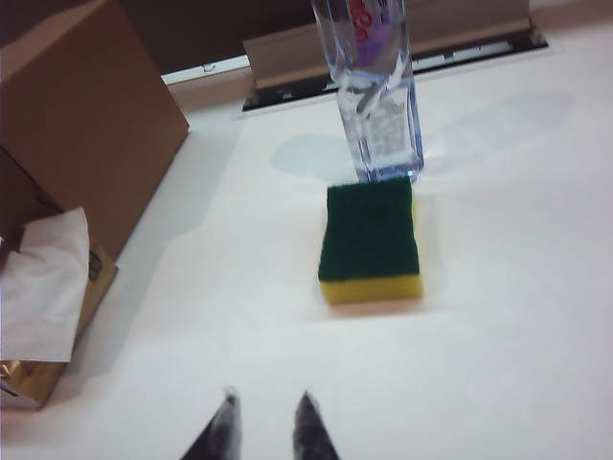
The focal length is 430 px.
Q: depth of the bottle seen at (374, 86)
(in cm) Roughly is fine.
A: 32 cm.
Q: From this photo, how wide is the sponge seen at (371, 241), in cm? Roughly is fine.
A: 7 cm.
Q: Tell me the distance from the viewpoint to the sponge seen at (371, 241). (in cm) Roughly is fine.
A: 31 cm.
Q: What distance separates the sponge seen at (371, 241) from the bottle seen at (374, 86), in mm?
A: 114 mm.
